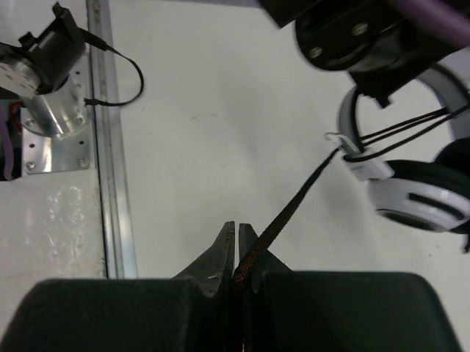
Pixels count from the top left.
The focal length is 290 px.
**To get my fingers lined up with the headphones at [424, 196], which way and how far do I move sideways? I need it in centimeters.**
Just about 18.7 cm to the right.

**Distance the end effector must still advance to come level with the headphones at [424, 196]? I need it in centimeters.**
The headphones at [424, 196]: 9.2 cm.

